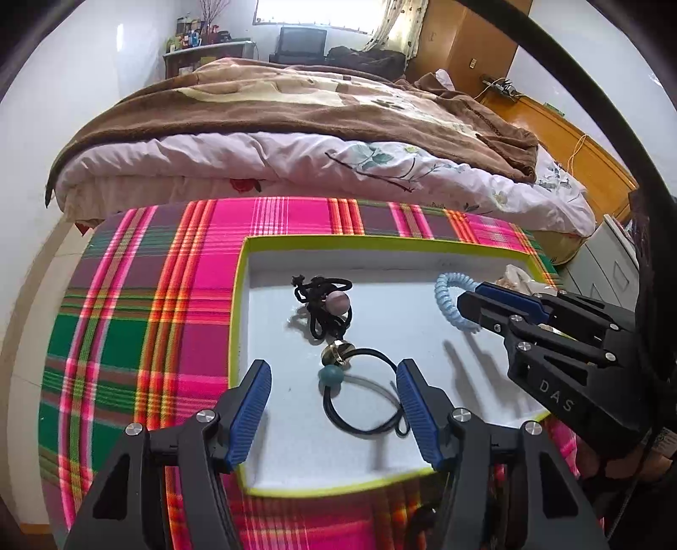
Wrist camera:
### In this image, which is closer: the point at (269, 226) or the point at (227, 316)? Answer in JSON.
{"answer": "point at (227, 316)"}

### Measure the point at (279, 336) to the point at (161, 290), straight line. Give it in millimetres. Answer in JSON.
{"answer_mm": 100}

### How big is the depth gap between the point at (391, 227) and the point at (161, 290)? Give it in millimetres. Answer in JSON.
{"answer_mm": 83}

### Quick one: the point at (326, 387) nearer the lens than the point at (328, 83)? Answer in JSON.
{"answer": true}

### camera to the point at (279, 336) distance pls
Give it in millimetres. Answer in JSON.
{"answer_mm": 163}

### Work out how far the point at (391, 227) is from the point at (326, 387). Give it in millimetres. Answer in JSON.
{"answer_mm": 169}

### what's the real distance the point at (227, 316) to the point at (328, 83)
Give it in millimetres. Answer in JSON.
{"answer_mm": 1088}

